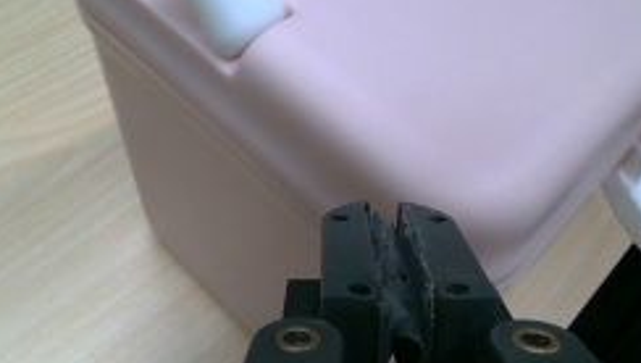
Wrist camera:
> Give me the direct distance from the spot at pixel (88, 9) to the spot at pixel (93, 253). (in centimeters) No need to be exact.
13 centimeters.
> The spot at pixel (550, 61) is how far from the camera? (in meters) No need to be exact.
0.14 meters.
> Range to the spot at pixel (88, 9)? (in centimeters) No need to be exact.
17 centimeters.
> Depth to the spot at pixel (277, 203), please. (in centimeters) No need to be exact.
15 centimeters.
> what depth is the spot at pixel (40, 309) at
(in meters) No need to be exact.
0.24 meters.
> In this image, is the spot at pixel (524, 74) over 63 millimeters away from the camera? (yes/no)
Yes.
